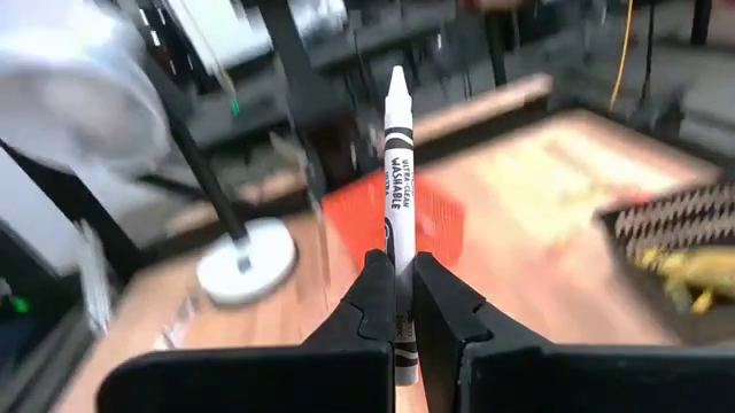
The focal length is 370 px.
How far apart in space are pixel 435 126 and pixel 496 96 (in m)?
0.13

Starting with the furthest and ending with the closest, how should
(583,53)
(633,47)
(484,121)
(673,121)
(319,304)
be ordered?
(583,53) > (633,47) > (484,121) > (673,121) > (319,304)

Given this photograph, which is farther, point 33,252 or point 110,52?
point 33,252

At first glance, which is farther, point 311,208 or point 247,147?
point 247,147

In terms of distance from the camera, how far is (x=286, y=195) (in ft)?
2.07

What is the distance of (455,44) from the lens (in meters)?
3.34

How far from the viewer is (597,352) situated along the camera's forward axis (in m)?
0.04

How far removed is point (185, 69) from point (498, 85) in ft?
7.82

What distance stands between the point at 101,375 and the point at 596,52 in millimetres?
3703

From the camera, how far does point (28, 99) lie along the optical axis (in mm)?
300

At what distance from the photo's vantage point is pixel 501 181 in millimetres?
478

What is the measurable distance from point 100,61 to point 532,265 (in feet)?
1.34

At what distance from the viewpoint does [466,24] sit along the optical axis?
3.22 metres

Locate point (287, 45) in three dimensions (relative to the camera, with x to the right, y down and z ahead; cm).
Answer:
(-11.4, -21.0, 48.3)

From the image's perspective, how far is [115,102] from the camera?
1.082 ft

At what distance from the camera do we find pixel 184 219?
2.183 feet

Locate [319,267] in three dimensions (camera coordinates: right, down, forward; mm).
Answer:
(-66, 75, 451)

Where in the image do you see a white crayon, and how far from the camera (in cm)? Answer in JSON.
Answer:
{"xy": [397, 195], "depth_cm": 10.0}
